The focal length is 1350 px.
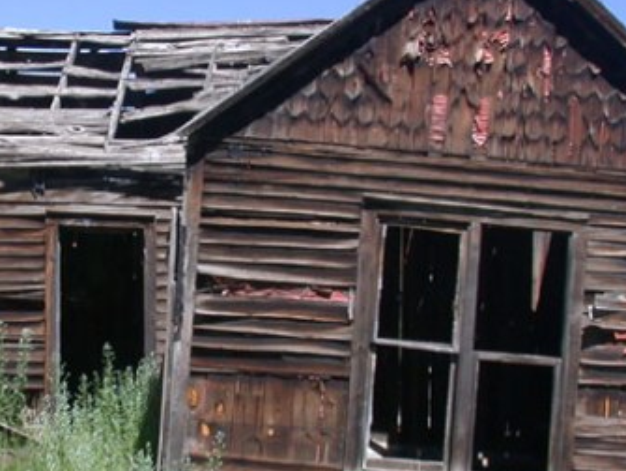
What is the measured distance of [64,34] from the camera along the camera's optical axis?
52.3 ft

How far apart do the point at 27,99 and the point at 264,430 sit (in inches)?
261

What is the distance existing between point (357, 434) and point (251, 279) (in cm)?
138

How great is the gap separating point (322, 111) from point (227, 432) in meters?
2.48

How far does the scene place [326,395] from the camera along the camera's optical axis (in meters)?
10.0

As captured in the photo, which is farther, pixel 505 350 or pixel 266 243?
pixel 505 350

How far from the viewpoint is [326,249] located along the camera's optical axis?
10.1 m

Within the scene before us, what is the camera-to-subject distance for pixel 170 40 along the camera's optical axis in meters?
15.5

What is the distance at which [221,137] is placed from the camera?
394 inches

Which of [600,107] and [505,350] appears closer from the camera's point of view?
[600,107]

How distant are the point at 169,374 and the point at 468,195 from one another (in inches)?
102

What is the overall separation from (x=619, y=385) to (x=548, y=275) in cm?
239

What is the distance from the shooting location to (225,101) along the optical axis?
971cm

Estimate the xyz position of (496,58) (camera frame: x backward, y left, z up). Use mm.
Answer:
(-10296, -1349, 1315)

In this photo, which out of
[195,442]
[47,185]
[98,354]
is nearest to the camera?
[195,442]

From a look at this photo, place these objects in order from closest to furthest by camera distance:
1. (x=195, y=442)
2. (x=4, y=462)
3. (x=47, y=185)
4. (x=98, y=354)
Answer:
(x=195, y=442)
(x=4, y=462)
(x=47, y=185)
(x=98, y=354)

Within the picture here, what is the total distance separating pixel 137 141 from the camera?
14.0 meters

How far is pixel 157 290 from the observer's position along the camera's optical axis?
47.1 ft

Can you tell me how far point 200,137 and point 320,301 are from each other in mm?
1498

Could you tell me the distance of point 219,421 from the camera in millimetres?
9951

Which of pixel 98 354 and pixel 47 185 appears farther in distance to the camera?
pixel 98 354

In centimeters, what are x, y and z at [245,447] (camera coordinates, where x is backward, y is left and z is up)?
(-996, 50, -156)

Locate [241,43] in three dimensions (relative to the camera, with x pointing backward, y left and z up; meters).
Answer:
(-15.03, 0.79, 2.13)
